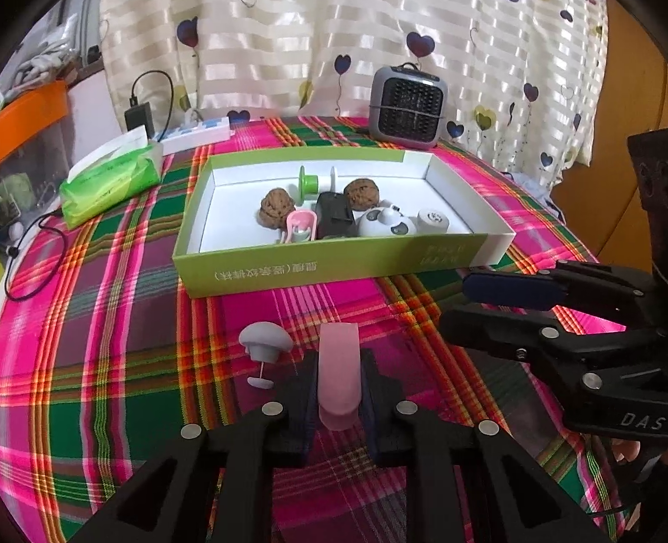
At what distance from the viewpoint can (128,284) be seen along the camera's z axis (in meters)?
0.151

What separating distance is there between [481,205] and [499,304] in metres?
0.122

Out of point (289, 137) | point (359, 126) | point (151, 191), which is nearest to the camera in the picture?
point (151, 191)

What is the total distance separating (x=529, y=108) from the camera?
1.858 ft

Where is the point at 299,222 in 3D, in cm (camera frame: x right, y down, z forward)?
(-2.4, -3.4, 18.2)

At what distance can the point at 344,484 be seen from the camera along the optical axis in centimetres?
8.8

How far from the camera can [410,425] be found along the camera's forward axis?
0.067 metres

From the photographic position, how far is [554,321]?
75 millimetres

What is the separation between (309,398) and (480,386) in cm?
10.2

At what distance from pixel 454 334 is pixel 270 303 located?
0.102 metres

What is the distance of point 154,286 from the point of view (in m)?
0.152

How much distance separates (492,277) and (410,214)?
0.123 m

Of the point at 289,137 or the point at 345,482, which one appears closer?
the point at 345,482

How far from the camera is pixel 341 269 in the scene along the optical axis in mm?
160

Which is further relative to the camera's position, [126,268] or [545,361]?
[126,268]

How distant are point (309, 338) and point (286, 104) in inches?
19.03

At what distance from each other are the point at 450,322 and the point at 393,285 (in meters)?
0.070

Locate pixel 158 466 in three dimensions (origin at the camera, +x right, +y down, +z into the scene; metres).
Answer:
(-0.047, 0.051, 0.045)

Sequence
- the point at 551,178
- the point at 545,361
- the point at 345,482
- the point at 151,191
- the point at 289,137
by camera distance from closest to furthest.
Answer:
the point at 545,361
the point at 345,482
the point at 151,191
the point at 289,137
the point at 551,178

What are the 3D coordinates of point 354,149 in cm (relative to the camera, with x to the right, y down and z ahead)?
(2.0, -12.4, 24.9)

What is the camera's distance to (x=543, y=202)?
0.481 m

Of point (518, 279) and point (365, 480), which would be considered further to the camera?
point (518, 279)

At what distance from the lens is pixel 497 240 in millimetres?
175
